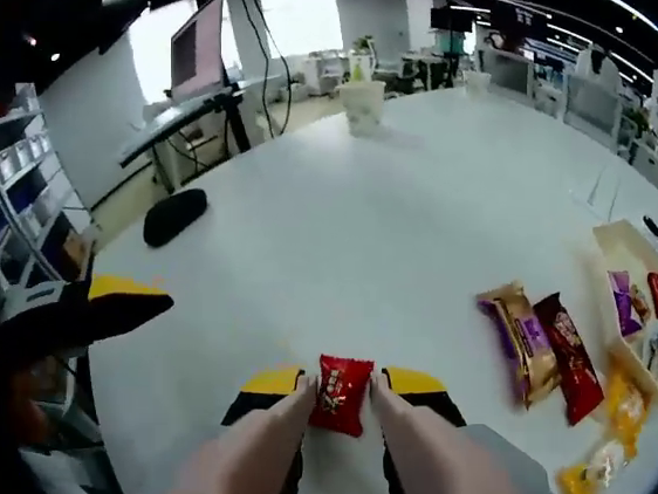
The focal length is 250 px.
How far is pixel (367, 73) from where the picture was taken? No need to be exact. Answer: approx. 288 cm
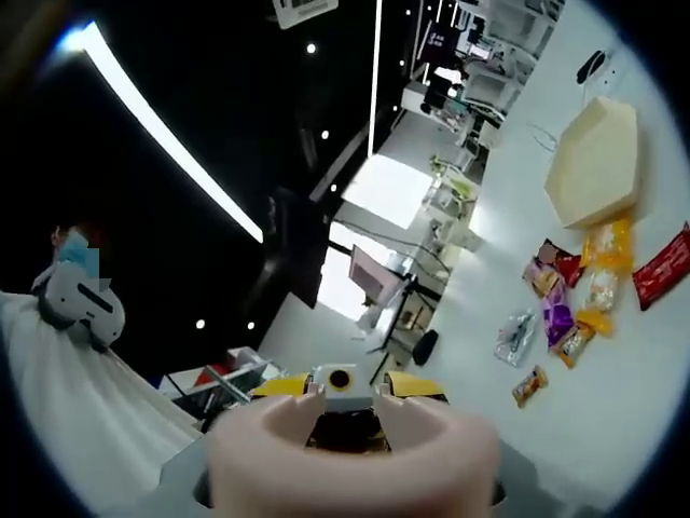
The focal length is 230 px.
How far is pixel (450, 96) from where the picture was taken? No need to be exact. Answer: approx. 267 cm
